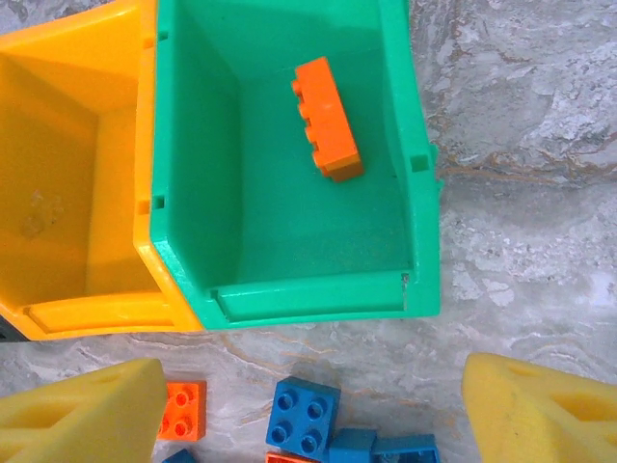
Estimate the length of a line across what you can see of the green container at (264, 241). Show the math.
Actual size: about 12.2 cm
Opposite edges: (153, 164), (434, 164)
Size in pixels = 434 - 153 = 281 px
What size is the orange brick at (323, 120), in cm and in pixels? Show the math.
Actual size: about 6.9 cm
Opposite edges: (305, 65), (344, 180)
Size in pixels = sqrt((344 - 305)^2 + (180 - 65)^2) = 121 px
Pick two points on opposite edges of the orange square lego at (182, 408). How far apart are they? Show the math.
Actual size: about 3.1 cm
Opposite edges: (181, 439), (183, 382)
Size in pixels = sqrt((183 - 181)^2 + (439 - 382)^2) = 57 px
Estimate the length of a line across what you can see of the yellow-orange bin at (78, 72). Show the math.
Actual size: about 18.1 cm
Opposite edges: (58, 20), (102, 332)
Size in pixels = sqrt((102 - 58)^2 + (332 - 20)^2) = 315 px
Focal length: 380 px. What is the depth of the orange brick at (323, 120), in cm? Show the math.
Depth = focal length * actual size / size in pixels = 380 * 6.9 / 121 = 21.7 cm
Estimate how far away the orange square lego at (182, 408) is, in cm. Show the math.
Depth = focal length * actual size / size in pixels = 380 * 3.1 / 57 = 20.7 cm
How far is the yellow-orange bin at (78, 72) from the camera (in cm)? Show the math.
Depth = focal length * actual size / size in pixels = 380 * 18.1 / 315 = 21.8 cm
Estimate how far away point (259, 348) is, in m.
0.224
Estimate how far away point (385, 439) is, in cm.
19.1
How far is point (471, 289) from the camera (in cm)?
20.0
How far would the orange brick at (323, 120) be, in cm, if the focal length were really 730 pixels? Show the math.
Depth = focal length * actual size / size in pixels = 730 * 6.9 / 121 = 41.6 cm
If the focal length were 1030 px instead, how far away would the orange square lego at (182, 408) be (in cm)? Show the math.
Depth = focal length * actual size / size in pixels = 1030 * 3.1 / 57 = 56.0 cm
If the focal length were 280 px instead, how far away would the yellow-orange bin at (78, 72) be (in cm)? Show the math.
Depth = focal length * actual size / size in pixels = 280 * 18.1 / 315 = 16.1 cm
